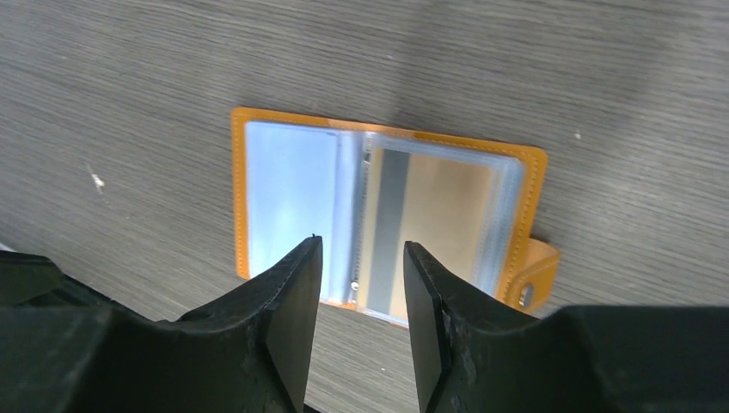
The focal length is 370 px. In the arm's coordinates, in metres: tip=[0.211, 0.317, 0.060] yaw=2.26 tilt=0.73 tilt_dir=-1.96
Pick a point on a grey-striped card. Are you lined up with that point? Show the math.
Grey-striped card: pixel (430, 216)
Where the gripper would land if lowered vertically: (389, 225)
Gap right in the image ≈ 0.019 m
Gap up in the image ≈ 0.006 m
Image right, in the arm's axes = (cos(yaw), sin(yaw)) = (cos(2.26), sin(2.26)) = (-0.636, 0.772)
Image up, in the arm's axes = (-sin(yaw), cos(yaw)) = (-0.772, -0.636)
Move = gap right * image right + gap up * image up = 0.019 * (-0.636, 0.772) + 0.006 * (-0.772, -0.636) = (-0.017, 0.011) m
Goal = tip + move = (0.211, 0.317) + (-0.017, 0.011) = (0.194, 0.328) m
Length of the move = sqrt((-0.017)^2 + 0.011^2) = 0.02025 m
Lined up (within 0.02 m)? 0.02025 >= 0.02, so no
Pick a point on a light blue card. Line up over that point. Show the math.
Light blue card: pixel (289, 194)
Where the gripper would land if lowered vertically: (389, 225)
Gap right in the image ≈ -0.057 m
Gap up in the image ≈ 0.011 m
Image right, in the arm's axes = (cos(yaw), sin(yaw)) = (cos(2.26), sin(2.26)) = (-0.636, 0.772)
Image up, in the arm's axes = (-sin(yaw), cos(yaw)) = (-0.772, -0.636)
Move = gap right * image right + gap up * image up = -0.057 * (-0.636, 0.772) + 0.011 * (-0.772, -0.636) = (0.028, -0.051) m
Goal = tip + move = (0.211, 0.317) + (0.028, -0.051) = (0.239, 0.266) m
Length of the move = sqrt(0.028^2 + (-0.051)^2) = 0.058 m
Lined up before moving (within 0.02 m)? 0.058 >= 0.02, so no
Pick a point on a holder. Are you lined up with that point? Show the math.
Holder: pixel (533, 198)
Where the gripper would land if lowered vertically: (389, 225)
Gap right in the image ≈ 0.063 m
Gap up in the image ≈ 0.018 m
Image right, in the arm's axes = (cos(yaw), sin(yaw)) = (cos(2.26), sin(2.26)) = (-0.636, 0.772)
Image up, in the arm's axes = (-sin(yaw), cos(yaw)) = (-0.772, -0.636)
Move = gap right * image right + gap up * image up = 0.063 * (-0.636, 0.772) + 0.018 * (-0.772, -0.636) = (-0.054, 0.037) m
Goal = tip + move = (0.211, 0.317) + (-0.054, 0.037) = (0.157, 0.354) m
Length of the move = sqrt((-0.054)^2 + 0.037^2) = 0.065 m
Lined up (within 0.02 m)? 0.065 >= 0.02, so no
